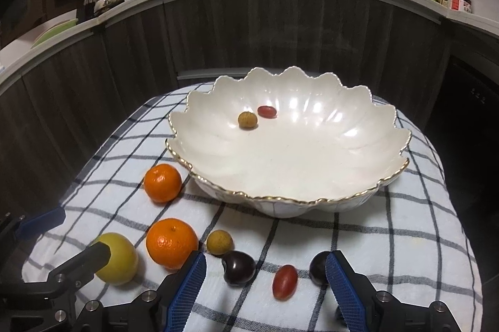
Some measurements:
Which thirds line would the white scalloped bowl @ (331, 146) have to cross the centre of the frame to reach: right or left?
=> left
Dragging the white scalloped bowl @ (331, 146) to the right in the image: toward the centre or away from the centre?
=> away from the centre
